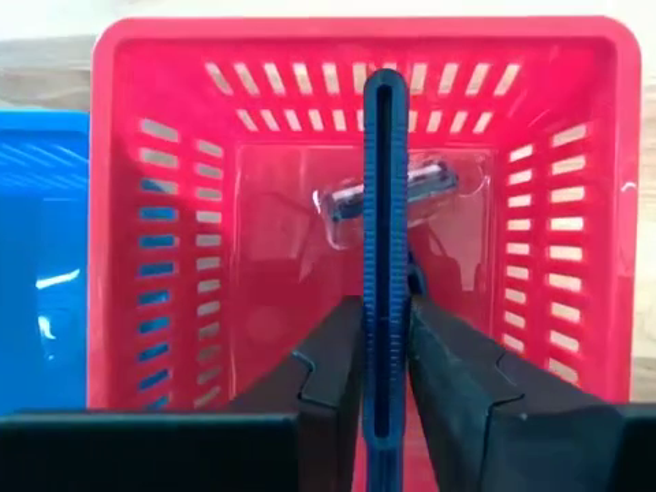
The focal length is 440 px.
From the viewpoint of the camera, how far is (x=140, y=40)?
0.097 m

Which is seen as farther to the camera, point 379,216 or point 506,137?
point 506,137

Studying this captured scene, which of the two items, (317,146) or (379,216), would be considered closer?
(379,216)

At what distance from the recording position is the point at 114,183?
0.100 meters

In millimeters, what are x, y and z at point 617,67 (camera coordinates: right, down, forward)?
(56, -35, 83)

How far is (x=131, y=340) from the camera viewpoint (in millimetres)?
108

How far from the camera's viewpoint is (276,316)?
0.151 m

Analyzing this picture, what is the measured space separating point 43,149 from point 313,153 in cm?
7.8

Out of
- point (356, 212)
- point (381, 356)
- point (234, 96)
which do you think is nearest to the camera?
point (381, 356)

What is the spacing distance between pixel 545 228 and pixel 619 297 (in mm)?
31

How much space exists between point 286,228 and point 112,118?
0.214 feet

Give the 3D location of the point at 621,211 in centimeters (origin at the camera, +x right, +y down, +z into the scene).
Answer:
(5.8, -0.7, 8.4)

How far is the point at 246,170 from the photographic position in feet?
0.499

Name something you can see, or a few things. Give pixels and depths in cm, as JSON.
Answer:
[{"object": "thin blue razor-like stick", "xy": [384, 164], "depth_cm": 9.4}, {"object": "red tray", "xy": [134, 205], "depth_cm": 10.7}]

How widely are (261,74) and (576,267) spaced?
8.6 cm

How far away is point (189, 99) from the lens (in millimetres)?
117

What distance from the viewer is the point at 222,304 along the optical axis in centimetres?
15.0

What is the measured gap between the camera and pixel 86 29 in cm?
16.5
